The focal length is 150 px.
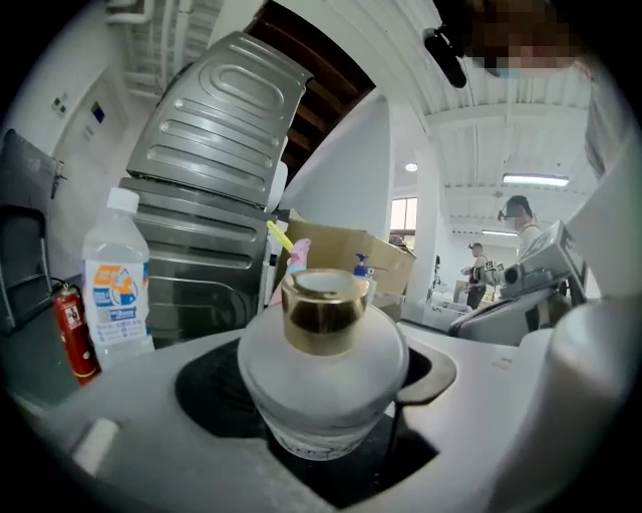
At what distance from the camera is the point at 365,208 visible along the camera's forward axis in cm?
115.5

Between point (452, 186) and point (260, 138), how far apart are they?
3.80m

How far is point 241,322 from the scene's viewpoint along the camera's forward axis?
47.9 centimetres

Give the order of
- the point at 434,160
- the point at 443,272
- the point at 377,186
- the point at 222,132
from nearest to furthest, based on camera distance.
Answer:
the point at 222,132 < the point at 377,186 < the point at 434,160 < the point at 443,272

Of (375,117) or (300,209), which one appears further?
(300,209)

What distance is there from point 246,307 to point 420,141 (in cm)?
242.6

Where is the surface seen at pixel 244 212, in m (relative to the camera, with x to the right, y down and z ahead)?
(-0.253, -0.138, 0.459)

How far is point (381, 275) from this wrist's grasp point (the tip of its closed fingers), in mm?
498

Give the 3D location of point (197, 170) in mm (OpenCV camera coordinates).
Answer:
(-365, -248, 338)

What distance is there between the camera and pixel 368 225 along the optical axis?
3.678ft

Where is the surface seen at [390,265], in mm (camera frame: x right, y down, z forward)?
(285, 43, 584)

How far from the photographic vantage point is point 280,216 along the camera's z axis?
1.30 m

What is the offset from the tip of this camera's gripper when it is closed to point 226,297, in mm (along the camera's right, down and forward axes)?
(-320, 87, 332)

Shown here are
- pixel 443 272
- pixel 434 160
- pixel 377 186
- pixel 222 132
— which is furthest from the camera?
pixel 443 272

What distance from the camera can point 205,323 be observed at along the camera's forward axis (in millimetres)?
393

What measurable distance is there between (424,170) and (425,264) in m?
1.17

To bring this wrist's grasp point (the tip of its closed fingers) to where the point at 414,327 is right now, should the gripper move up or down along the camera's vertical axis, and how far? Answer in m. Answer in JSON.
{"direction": "down", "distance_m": 0.204}

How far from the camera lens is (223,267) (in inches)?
16.96

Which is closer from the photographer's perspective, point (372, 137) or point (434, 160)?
point (372, 137)

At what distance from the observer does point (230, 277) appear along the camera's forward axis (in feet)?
1.47

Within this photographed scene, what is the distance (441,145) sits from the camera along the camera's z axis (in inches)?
62.59

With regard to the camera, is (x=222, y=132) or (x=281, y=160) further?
(x=281, y=160)

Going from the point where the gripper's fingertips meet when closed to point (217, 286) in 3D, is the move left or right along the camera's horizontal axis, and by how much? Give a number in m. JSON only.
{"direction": "left", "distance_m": 0.337}

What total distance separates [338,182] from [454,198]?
326.2 centimetres

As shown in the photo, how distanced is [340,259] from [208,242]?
43.5 centimetres

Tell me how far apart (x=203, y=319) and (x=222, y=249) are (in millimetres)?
234

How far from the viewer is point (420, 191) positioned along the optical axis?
5.159ft
